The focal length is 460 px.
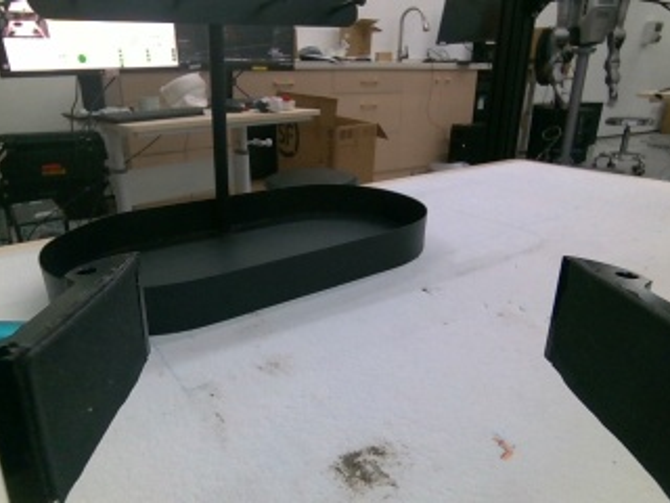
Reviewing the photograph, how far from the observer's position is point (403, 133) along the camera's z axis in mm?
3287

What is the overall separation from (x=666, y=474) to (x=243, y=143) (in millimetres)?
2034

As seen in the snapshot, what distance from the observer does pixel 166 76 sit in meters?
1.83

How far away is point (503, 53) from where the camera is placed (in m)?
1.47

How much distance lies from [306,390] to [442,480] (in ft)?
0.23

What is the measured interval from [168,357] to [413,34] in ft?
11.89

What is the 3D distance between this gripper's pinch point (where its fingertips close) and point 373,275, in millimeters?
221

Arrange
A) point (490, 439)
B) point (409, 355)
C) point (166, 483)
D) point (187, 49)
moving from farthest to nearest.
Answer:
1. point (187, 49)
2. point (409, 355)
3. point (490, 439)
4. point (166, 483)

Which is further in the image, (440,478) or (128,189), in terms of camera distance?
(128,189)

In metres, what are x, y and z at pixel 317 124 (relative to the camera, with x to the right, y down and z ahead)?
(-0.098, -0.660, 2.366)

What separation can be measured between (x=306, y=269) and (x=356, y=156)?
2.17 meters

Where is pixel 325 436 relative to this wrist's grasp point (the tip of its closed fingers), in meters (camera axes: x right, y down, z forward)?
(-0.005, 0.069, 0.072)

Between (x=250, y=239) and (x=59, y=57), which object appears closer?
(x=250, y=239)

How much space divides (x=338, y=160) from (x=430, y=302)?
2.10 m

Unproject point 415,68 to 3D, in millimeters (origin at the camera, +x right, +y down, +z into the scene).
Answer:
(546, -1260, 3163)

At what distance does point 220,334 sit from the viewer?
0.842 feet

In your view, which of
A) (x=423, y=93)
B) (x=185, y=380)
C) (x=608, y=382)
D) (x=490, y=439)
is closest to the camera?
(x=608, y=382)

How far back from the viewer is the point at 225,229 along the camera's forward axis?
1.328 ft

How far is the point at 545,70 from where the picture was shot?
10.765 ft

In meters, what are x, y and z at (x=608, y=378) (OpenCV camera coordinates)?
(0.048, 0.022, 0.084)

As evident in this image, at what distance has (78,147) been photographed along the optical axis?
7.852 ft

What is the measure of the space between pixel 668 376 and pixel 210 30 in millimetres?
353

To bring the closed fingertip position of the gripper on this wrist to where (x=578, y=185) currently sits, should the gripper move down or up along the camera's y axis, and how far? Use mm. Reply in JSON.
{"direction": "up", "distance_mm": 91}

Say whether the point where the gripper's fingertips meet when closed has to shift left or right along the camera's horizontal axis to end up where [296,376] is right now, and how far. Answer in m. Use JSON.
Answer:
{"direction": "left", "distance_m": 0.020}

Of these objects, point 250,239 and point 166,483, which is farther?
point 250,239

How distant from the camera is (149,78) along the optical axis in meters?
1.85

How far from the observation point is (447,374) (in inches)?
8.94
